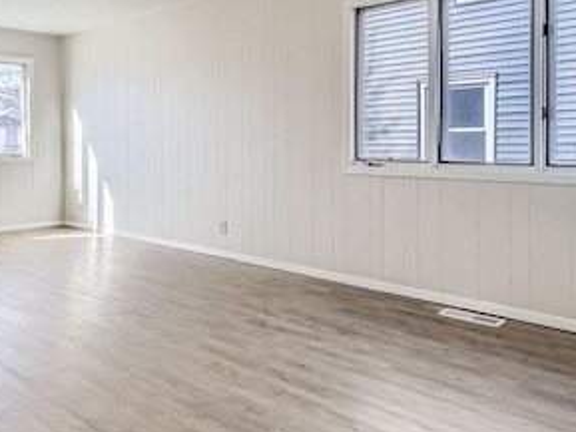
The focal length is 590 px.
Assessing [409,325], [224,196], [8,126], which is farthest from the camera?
[8,126]

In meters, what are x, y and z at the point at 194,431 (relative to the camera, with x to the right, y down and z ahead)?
(-0.36, 0.79, 2.23)

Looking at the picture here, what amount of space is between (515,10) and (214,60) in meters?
2.66

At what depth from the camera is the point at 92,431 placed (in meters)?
2.17

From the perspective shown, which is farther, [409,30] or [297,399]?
[409,30]

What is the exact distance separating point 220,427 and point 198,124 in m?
3.78

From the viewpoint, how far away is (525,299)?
3792mm

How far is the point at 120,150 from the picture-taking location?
256 inches

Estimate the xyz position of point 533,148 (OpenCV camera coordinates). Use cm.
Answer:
(143, -42, 371)

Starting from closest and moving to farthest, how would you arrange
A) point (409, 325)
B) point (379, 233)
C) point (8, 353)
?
point (8, 353) < point (409, 325) < point (379, 233)

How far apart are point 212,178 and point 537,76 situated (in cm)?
294

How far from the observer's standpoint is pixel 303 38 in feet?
15.4

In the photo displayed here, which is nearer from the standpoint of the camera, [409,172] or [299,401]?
[299,401]

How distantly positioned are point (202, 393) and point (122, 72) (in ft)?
15.4

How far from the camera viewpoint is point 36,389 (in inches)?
98.1

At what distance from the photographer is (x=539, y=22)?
141 inches

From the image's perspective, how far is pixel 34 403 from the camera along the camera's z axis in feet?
7.76

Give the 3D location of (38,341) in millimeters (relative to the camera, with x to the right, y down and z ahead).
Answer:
(-1341, 670, 3059)

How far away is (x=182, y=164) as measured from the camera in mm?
5805

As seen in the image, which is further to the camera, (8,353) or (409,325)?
(409,325)

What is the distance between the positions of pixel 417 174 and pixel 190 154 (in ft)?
7.98

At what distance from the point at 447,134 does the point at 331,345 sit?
1694 millimetres

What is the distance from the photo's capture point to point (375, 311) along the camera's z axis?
153 inches
